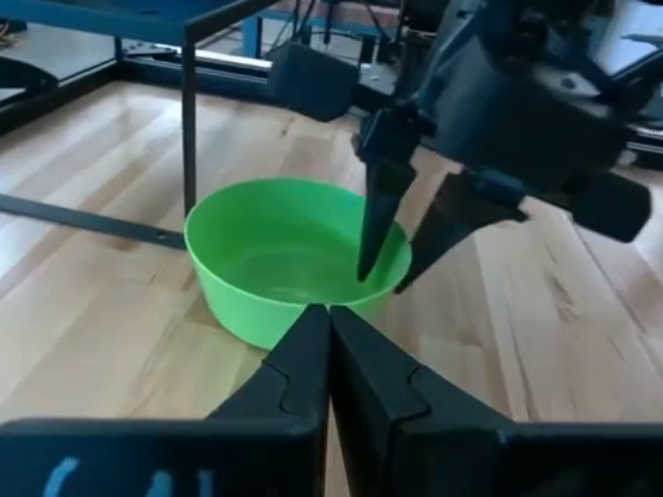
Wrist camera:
pixel column 493, row 333 observed depth = 26.9cm
camera range to the green bowl located at column 283, row 268 = 27.2cm
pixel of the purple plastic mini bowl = Not in frame
